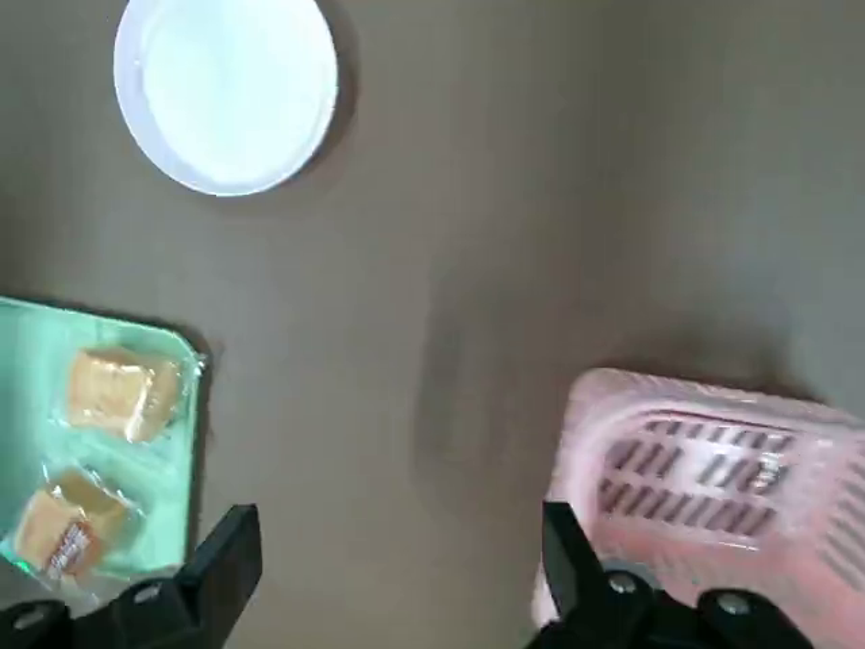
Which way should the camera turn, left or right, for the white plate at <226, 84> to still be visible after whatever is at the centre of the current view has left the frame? left
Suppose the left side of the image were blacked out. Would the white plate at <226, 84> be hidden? yes
